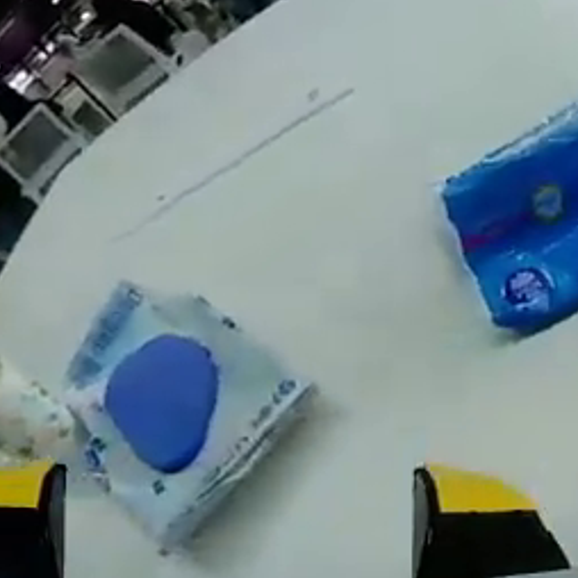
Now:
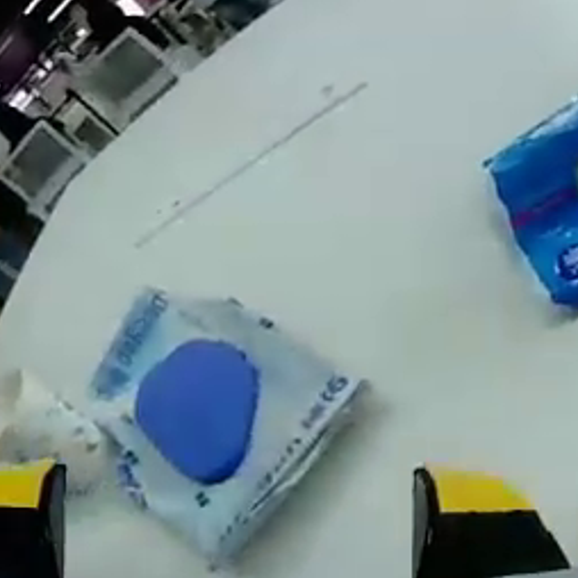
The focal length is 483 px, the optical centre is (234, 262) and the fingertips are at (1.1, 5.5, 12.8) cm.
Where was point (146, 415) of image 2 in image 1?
[115, 404]
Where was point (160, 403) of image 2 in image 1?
[128, 394]
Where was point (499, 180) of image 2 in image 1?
[449, 204]
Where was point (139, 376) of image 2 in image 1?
[111, 367]
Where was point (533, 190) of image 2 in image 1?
[486, 214]
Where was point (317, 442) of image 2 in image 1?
[262, 441]
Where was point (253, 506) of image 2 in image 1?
[200, 496]
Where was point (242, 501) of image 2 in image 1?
[192, 491]
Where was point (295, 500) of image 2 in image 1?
[241, 492]
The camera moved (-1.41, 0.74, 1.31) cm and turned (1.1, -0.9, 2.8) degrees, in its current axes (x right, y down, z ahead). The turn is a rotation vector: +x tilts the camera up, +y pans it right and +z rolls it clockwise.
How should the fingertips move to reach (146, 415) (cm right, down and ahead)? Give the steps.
In image 1: (115, 404)
Lens distortion: too large to triangulate
Depth ≈ 28.7 cm
Right of the camera ≈ -5.4 cm
Down from the camera ≈ 9.6 cm
Offset = (right, down, depth) − fingertips = (-5.4, 9.6, 28.7) − (1.1, 5.5, 12.8) = (-6.5, 4.1, 15.9) cm
Between the fingers? no
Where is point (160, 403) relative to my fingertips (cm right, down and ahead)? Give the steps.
In image 1: (128, 394)
Lens distortion: too large to triangulate
Depth ≈ 28.6 cm
Right of the camera ≈ -4.5 cm
Down from the camera ≈ 8.7 cm
Offset = (right, down, depth) − fingertips = (-4.5, 8.7, 28.6) − (1.1, 5.5, 12.8) = (-5.6, 3.2, 15.8) cm
Between the fingers? no
